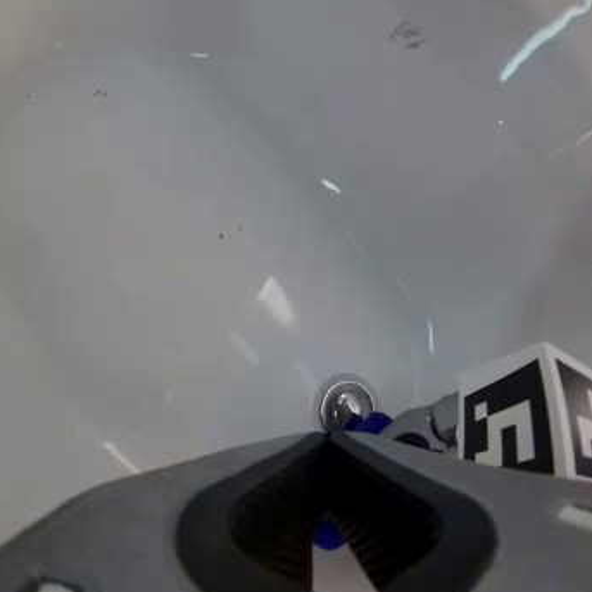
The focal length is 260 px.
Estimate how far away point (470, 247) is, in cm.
28.8
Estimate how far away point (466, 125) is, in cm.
24.1
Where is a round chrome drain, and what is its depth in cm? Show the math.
Position in the image: (346, 397)
Opposite edges: (319, 413), (370, 388)
Span in pixels = sqrt((370 - 319)**2 + (413 - 388)**2) = 57 px
Real span ~ 6.7 cm
Distance = focal length * real span / span in pixels = 260 * 6.7 / 57 = 30.6 cm
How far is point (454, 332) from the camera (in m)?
0.314
